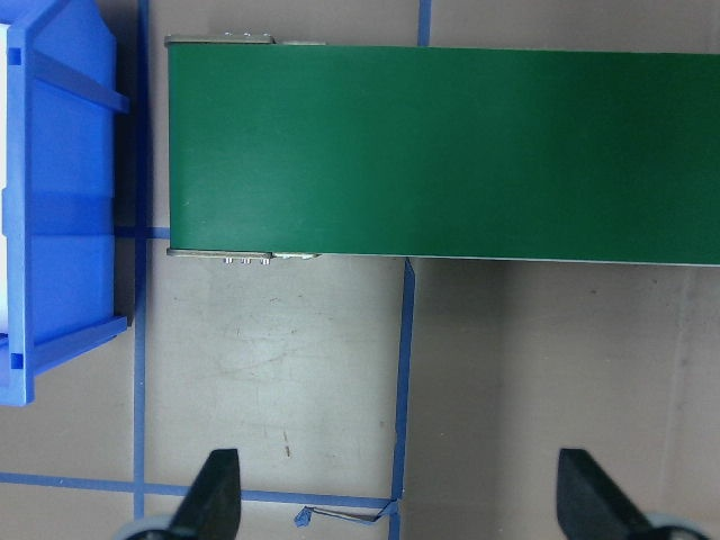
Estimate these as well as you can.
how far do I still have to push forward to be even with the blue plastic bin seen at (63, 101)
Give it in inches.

8.8 in.

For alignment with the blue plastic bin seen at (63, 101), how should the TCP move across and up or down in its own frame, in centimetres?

22.5 cm to the left, then 15.3 cm up.

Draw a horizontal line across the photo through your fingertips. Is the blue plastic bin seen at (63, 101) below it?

No.

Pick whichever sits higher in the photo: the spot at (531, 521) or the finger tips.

The finger tips.

